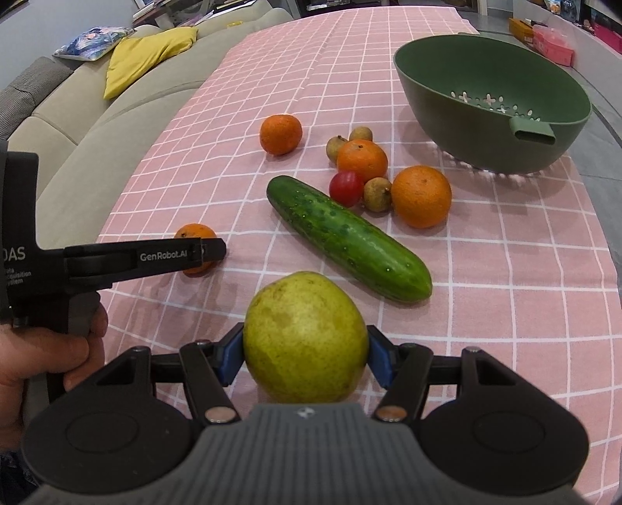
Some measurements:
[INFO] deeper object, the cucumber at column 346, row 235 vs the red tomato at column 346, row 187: red tomato
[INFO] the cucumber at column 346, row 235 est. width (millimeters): 35
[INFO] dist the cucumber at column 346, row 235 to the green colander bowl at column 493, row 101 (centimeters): 28.2
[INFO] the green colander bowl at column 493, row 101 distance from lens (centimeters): 26.5
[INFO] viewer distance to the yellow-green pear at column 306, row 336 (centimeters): 11.0
